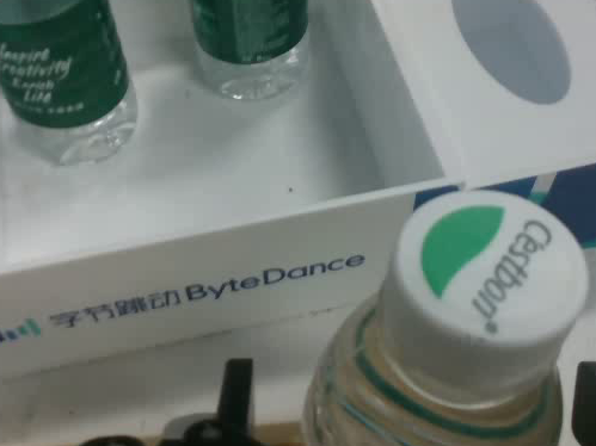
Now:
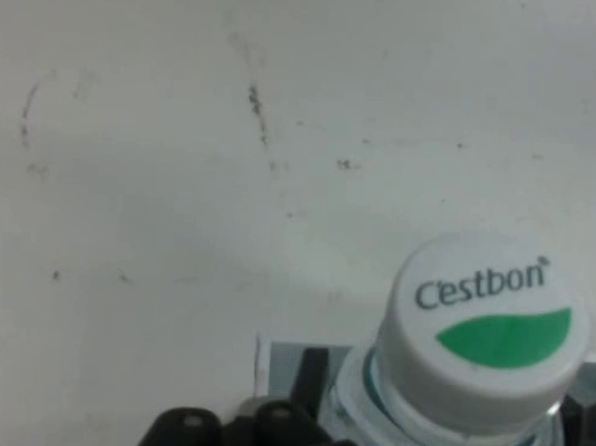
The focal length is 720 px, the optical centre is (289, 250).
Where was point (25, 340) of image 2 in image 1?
out of view
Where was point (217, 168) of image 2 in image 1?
out of view
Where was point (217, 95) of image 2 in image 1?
out of view
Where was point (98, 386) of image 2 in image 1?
out of view
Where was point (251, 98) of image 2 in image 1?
out of view
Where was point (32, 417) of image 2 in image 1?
out of view
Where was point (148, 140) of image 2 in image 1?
out of view
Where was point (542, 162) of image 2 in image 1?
out of view
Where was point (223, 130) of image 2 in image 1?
out of view
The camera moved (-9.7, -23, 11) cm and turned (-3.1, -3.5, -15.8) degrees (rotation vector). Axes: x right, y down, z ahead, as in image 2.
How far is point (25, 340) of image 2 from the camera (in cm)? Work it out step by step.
Same point in image 1: out of view, so can't triangulate
Depth by eye ≈ 31.1 cm
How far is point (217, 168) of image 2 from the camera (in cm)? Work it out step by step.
Same point in image 1: out of view, so can't triangulate
Depth by eye ≈ 35.7 cm
